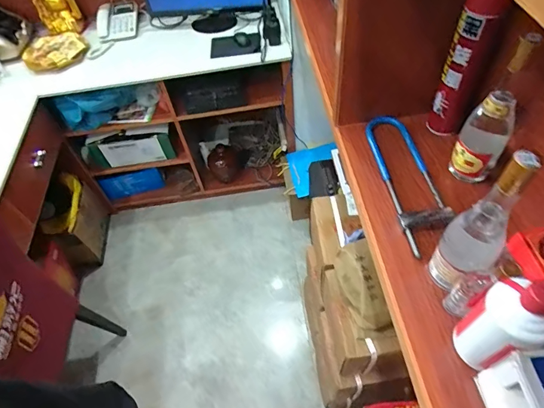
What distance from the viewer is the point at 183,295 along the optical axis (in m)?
1.750

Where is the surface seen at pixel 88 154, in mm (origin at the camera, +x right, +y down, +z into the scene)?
(-854, -229, 1739)

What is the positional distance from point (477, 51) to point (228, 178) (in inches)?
60.22

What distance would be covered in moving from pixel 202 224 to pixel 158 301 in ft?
1.454

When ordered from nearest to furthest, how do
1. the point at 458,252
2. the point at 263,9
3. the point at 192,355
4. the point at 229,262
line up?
the point at 458,252
the point at 263,9
the point at 192,355
the point at 229,262

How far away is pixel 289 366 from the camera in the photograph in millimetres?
1519

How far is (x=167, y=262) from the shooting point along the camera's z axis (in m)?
1.839

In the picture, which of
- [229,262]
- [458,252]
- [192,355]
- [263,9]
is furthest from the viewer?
[229,262]

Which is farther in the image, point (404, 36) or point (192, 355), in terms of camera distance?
point (192, 355)

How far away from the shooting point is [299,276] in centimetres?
174.8

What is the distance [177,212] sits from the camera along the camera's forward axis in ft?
6.584

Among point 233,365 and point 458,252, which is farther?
point 233,365

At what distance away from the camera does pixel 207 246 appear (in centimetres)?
189.8

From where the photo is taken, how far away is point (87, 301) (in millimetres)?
1686

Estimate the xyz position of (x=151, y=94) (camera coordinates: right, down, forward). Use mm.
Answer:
(-512, -464, 1592)

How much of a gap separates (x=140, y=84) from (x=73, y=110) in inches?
11.89

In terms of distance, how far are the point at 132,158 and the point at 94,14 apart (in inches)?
25.48

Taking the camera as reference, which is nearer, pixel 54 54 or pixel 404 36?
pixel 404 36

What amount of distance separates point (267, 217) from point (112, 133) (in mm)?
830

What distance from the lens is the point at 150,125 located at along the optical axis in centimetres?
163.9

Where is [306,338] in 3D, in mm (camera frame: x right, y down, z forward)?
(147, 567, 1575)

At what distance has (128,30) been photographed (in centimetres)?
161.3

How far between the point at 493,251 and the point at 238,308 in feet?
4.501
